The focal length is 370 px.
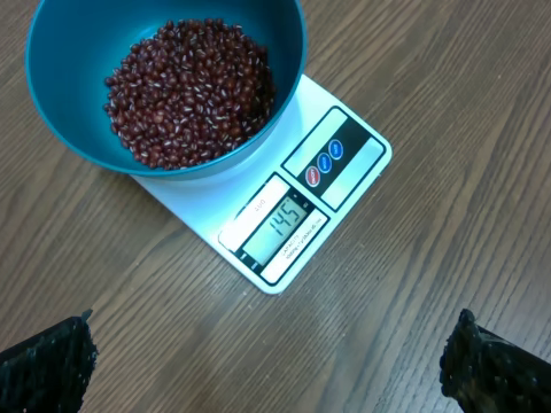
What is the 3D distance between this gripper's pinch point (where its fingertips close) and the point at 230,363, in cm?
19.9

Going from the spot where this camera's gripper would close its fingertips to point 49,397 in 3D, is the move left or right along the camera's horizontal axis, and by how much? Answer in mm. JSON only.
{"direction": "left", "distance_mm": 49}

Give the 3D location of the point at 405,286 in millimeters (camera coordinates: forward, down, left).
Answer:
(284, 61, -100)

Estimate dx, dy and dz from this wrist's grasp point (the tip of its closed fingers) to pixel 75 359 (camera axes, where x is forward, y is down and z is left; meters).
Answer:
(-0.007, 0.002, 0.047)

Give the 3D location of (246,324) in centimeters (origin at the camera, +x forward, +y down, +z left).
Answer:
(28.0, 8.8, 2.2)

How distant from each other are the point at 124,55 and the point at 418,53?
24.8 cm

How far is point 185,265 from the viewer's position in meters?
0.291

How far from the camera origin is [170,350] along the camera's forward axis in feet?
0.907

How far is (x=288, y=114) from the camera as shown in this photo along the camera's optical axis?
294 millimetres

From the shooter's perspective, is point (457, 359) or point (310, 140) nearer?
point (457, 359)

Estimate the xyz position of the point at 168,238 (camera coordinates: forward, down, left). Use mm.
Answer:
(296, 25, 85)

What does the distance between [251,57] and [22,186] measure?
21.8 cm

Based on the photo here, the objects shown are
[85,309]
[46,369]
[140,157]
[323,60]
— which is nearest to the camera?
[46,369]

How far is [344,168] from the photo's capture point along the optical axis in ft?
0.950

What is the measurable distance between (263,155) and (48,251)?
188 mm

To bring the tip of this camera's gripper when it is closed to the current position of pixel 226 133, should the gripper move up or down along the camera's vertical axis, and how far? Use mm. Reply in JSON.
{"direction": "up", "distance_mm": 84}

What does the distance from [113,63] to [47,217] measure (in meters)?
0.135

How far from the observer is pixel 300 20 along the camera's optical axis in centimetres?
22.2

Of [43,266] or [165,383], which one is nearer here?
[165,383]

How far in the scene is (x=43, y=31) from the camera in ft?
0.748

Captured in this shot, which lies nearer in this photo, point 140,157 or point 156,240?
point 140,157

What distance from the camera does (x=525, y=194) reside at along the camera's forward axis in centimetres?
29.9

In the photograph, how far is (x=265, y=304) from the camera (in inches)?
11.14

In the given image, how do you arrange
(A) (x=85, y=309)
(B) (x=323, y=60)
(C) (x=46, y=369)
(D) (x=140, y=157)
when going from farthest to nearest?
1. (B) (x=323, y=60)
2. (A) (x=85, y=309)
3. (D) (x=140, y=157)
4. (C) (x=46, y=369)

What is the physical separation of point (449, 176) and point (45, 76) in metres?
0.298

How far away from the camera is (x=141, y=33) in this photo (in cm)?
28.7

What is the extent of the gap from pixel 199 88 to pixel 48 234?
17.1cm
